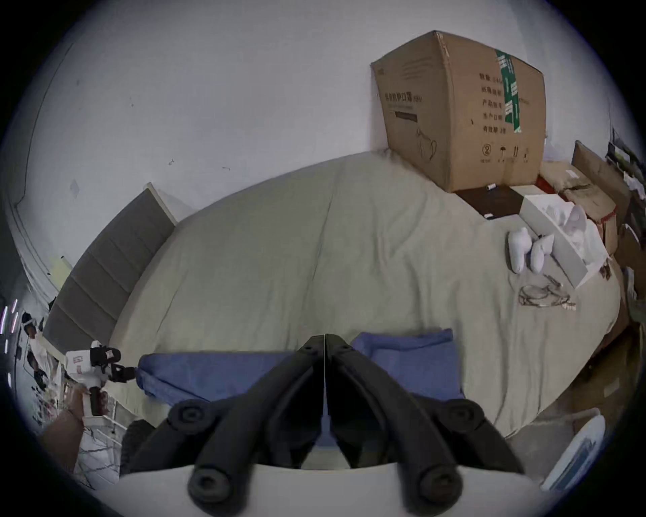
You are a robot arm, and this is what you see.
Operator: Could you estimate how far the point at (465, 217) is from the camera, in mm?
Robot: 399 mm
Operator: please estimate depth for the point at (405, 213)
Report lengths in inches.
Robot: 18.3 in
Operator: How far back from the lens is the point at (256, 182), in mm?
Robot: 1031 mm
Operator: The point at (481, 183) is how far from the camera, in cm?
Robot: 45.7 cm
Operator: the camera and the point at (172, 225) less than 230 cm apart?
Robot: yep
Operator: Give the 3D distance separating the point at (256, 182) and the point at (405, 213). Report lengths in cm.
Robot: 89.7 cm
